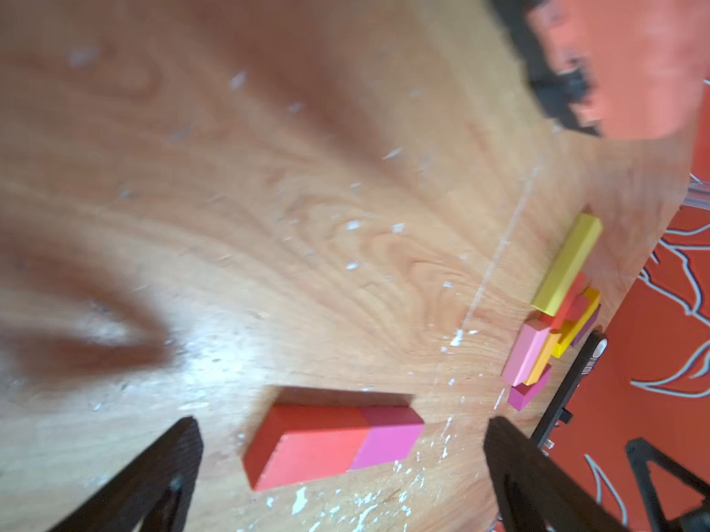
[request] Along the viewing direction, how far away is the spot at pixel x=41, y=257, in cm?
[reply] roughly 7.1 centimeters
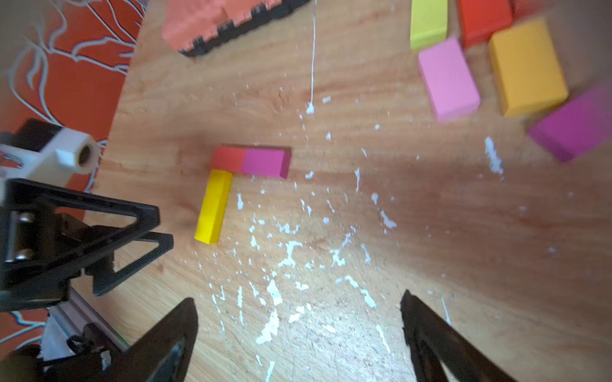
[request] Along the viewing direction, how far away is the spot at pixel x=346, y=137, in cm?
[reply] roughly 22.9 centimeters
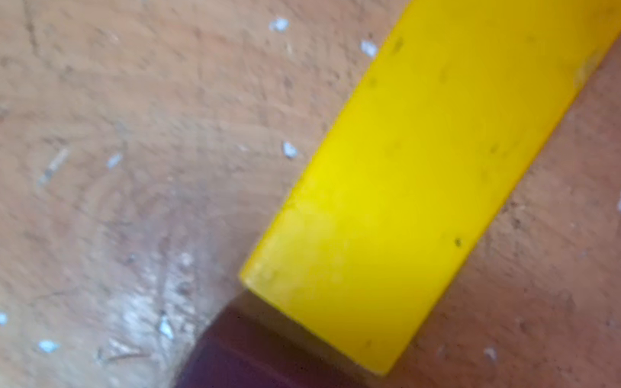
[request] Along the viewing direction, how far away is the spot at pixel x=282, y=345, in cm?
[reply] roughly 9.9 centimeters
